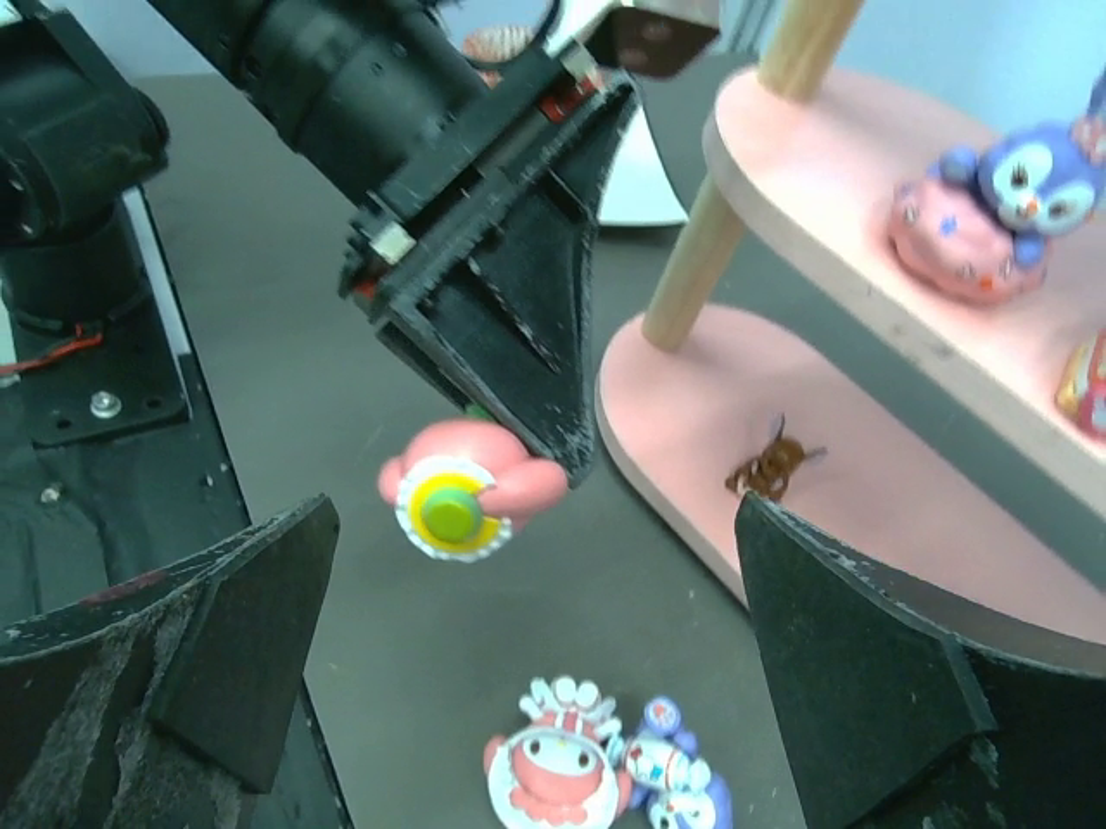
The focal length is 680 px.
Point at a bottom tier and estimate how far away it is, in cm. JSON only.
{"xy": [685, 415], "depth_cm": 39.9}
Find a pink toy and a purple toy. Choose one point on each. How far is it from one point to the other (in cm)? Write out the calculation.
Pink toy: pixel (550, 772), depth ≈ 25.9 cm
Purple toy: pixel (1039, 182), depth ≈ 19.9 cm
Gap in the image plane ≈ 25.3 cm
Depth gap = 25.9 - 19.9 = 6.0 cm
Straight-line distance = √(gap in the image plane² + depth gap²) = √(25.3² + 6.0²) = 26.0 cm
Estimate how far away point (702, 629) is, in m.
0.349
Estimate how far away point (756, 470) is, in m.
0.358
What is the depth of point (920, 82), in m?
0.715
